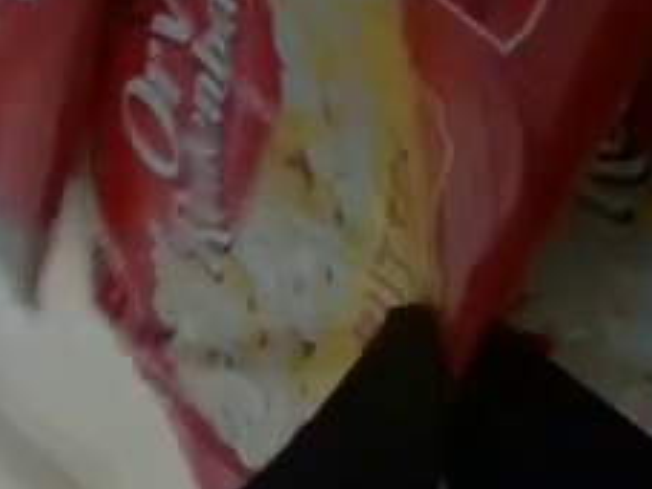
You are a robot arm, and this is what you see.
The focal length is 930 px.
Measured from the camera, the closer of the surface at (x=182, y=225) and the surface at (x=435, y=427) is the surface at (x=435, y=427).
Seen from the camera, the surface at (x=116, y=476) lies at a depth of 24.9 cm.
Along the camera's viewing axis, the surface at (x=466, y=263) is 10.2 cm out.
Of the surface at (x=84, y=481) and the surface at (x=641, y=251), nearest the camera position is the surface at (x=641, y=251).
